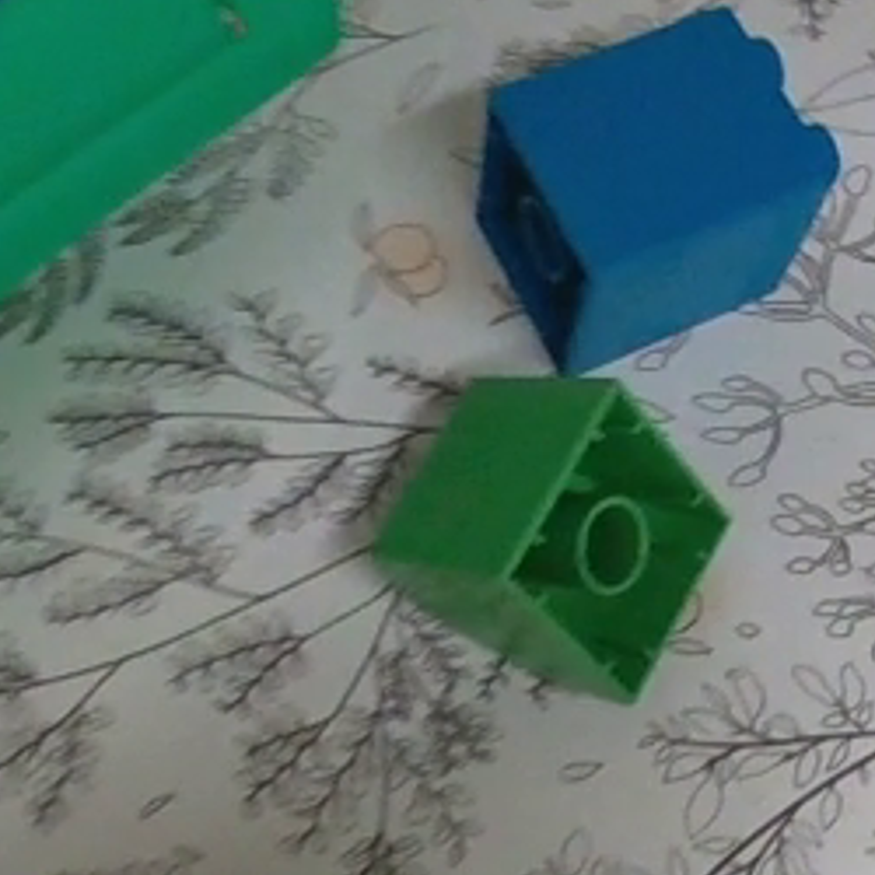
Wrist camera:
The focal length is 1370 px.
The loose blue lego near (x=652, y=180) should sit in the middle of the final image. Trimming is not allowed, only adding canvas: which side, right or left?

Right.

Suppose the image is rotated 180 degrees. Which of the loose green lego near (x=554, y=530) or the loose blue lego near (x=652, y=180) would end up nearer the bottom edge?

The loose blue lego.

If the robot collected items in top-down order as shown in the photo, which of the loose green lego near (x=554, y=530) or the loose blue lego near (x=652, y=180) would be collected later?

The loose green lego.

